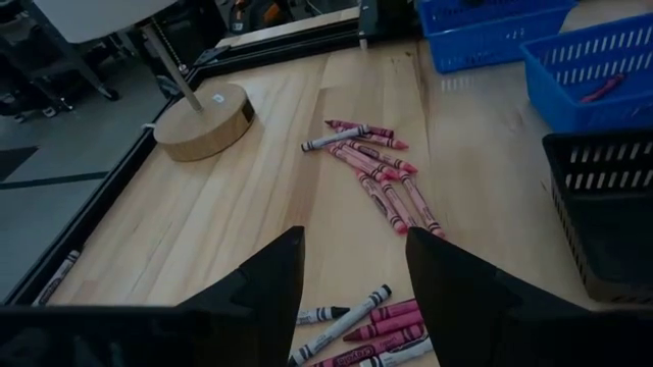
Looking at the image, is the magenta crayon at x=368, y=331 to the left or to the right of the gripper's fingertips?
Answer: Right.
Is the silvery-grey crayon at x=380, y=296 currently to the left of your hand? Yes or no?
Answer: No.
